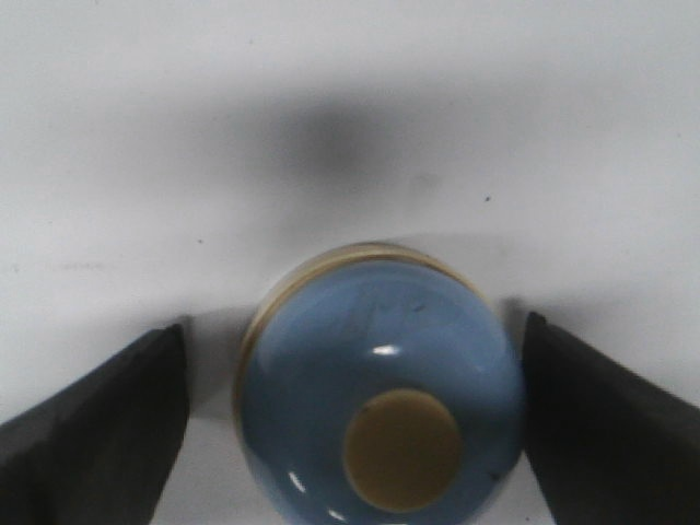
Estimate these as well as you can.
What depth does the camera see the spot at [301, 496] at (centimetres)? A rough figure will do. Answer: The camera is 10 centimetres from the spot at [301, 496].
Which is closer: the spot at [107, 89], the bell at [381, 383]? Answer: The bell at [381, 383] is nearer.
Say the depth of the spot at [487, 61]. Answer in centimetres. A rough figure will do. Answer: Estimated at 13 centimetres.
What's the z-distance of the spot at [483, 275] from the camera (centimetres)? A rough figure will do. Answer: 14 centimetres, roughly.
Based on this photo, what's the distance between the bell at [381, 383] and the spot at [440, 488] (centimetres)? A rough figure will do. Answer: Roughly 2 centimetres.
What's the distance to the spot at [368, 424] from the camera position (centimetres)? A rough figure will do. Answer: Maybe 9 centimetres.
Find the depth of the spot at [440, 488]. Answer in centimetres. A rough figure will do. Answer: Its depth is about 9 centimetres.
Compute the depth of the spot at [59, 408] in camera coordinates. Answer in centimetres. A rough figure will do. Answer: Its depth is about 8 centimetres.
